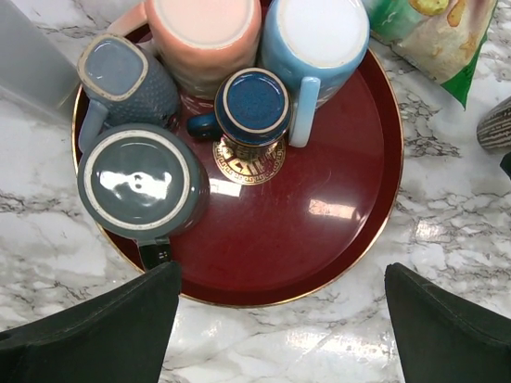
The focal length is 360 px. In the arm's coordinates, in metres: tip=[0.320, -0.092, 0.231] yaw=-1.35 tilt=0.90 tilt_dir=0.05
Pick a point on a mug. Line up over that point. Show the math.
Mug: pixel (314, 41)
Going straight down, the gripper lands at: (245, 248)
Gap right in the image ~ 0.046 m
Gap up in the image ~ 0.162 m
Image right, in the arm's axes = (cos(yaw), sin(yaw)) = (cos(-1.35), sin(-1.35)) = (0.219, -0.976)
Image up, in the arm's axes = (-sin(yaw), cos(yaw)) = (0.976, 0.219)
Move = gap right * image right + gap up * image up = 0.046 * (0.219, -0.976) + 0.162 * (0.976, 0.219) = (0.168, -0.009) m
Target = tip + move = (0.320, -0.092) + (0.168, -0.009) = (0.488, -0.101) m
Distance to move = sqrt(0.168**2 + (-0.009)**2) = 0.168 m
Lined up before the move (within 0.02 m)? 0.168 >= 0.02, so no
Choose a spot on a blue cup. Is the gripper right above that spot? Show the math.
Blue cup: pixel (250, 118)
Going straight down, the gripper lands at: (245, 248)
Gap right in the image ~ -0.002 m
Gap up in the image ~ 0.103 m
Image right, in the arm's axes = (cos(yaw), sin(yaw)) = (cos(-1.35), sin(-1.35)) = (0.219, -0.976)
Image up, in the arm's axes = (-sin(yaw), cos(yaw)) = (0.976, 0.219)
Move = gap right * image right + gap up * image up = -0.002 * (0.219, -0.976) + 0.103 * (0.976, 0.219) = (0.100, 0.025) m
Target = tip + move = (0.320, -0.092) + (0.100, 0.025) = (0.420, -0.067) m
Distance to move = sqrt(0.100**2 + 0.025**2) = 0.103 m
Lined up (within 0.02 m)? 0.103 >= 0.02, so no
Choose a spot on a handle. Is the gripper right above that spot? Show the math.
Handle: pixel (310, 83)
Going straight down, the gripper lands at: (245, 248)
Gap right in the image ~ 0.044 m
Gap up in the image ~ 0.133 m
Image right, in the arm's axes = (cos(yaw), sin(yaw)) = (cos(-1.35), sin(-1.35)) = (0.219, -0.976)
Image up, in the arm's axes = (-sin(yaw), cos(yaw)) = (0.976, 0.219)
Move = gap right * image right + gap up * image up = 0.044 * (0.219, -0.976) + 0.133 * (0.976, 0.219) = (0.139, -0.014) m
Target = tip + move = (0.320, -0.092) + (0.139, -0.014) = (0.459, -0.106) m
Distance to move = sqrt(0.139**2 + (-0.014)**2) = 0.140 m
Lined up (within 0.02 m)? 0.140 >= 0.02, so no
